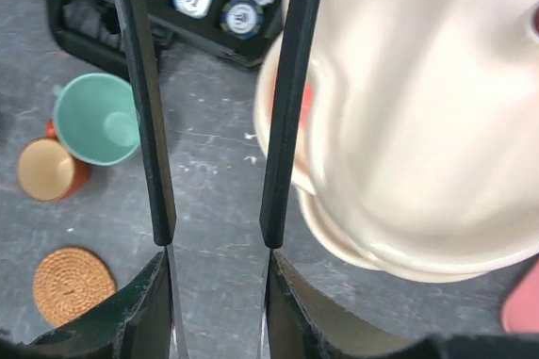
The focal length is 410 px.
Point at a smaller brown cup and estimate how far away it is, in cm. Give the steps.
Position in the image: (53, 174)
Edge pixels: (21, 151), (73, 193)
Span in the image = √((73 - 21)² + (193 - 151)²) = 67 px
Actual span ≈ 6.8 cm
Depth = focal length × actual span / span in the image = 410 × 6.8 / 67 = 41.6 cm
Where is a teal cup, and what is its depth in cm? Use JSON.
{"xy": [95, 118], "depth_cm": 43.5}
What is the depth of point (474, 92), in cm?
17.2
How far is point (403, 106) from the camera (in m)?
0.18
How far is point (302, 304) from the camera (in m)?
0.09
